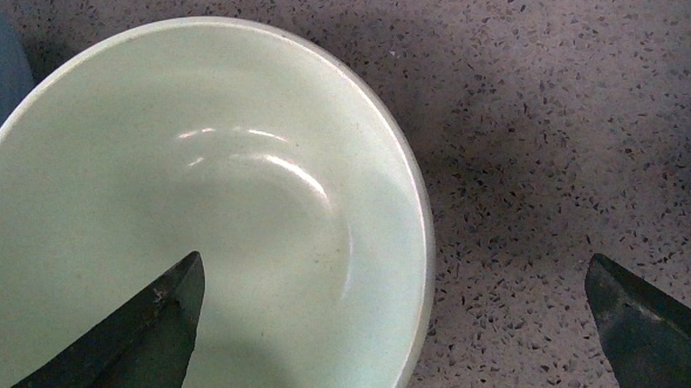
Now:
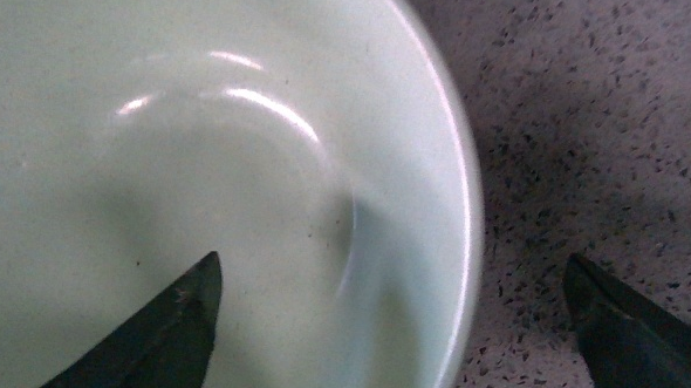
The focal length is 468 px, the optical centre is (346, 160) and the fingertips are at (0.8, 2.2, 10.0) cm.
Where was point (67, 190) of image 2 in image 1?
[129, 230]
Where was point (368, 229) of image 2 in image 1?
[360, 255]
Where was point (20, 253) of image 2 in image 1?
[94, 281]
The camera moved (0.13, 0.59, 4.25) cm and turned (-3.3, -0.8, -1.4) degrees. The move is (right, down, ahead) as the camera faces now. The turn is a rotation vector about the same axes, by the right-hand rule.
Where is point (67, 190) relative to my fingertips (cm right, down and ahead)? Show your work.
Same point in image 1: (129, 230)
Lens distortion: small
With the camera's turn undone = (129, 230) rotated by (3.3, 0.8, 1.4) degrees = (137, 197)
Shift in x = 137 - 67 = 70 px
Pixels from centre = 137 - 346 = -209 px
Depth = (focal length * move right - pixels from centre * move ahead) / shift = (468 * 0.13 - (-209) * 4.25) / 70 = (60.84 - (-888.25)) / 70 = 949.09 / 70 = 13.6 cm
Right of the camera = (x - centre x) * depth / focal length = (67 - 346) * 13.6 / 468 = -8.1 cm
Down from the camera = (y - centre y) * depth / focal length = (190 - 160) * 13.6 / 468 = 0.9 cm
From the fingertips = (right, down, depth) - fingertips = (-8.1, 0.9, 13.6) - (0.8, 2.2, 10.0) = (-8.9, -1.3, 3.6) cm
Between the fingers? no
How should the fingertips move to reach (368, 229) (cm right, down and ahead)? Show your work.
Same point in image 1: (360, 255)
Lens distortion: small
With the camera's turn undone = (360, 255) rotated by (3.3, 0.8, 1.4) degrees = (364, 228)
Shift in x = 364 - 368 = -4 px, too small to triangulate
Depth by eye: about 12.4 cm
Right of the camera = (x - centre x) * depth / focal length = (368 - 346) * 12.4 / 468 = 0.6 cm
Down from the camera = (y - centre y) * depth / focal length = (229 - 160) * 12.4 / 468 = 1.8 cm
From the fingertips = (right, down, depth) - fingertips = (0.6, 1.8, 12.4) - (0.8, 2.2, 10.0) = (-0.2, -0.4, 2.4) cm
Between the fingers? no
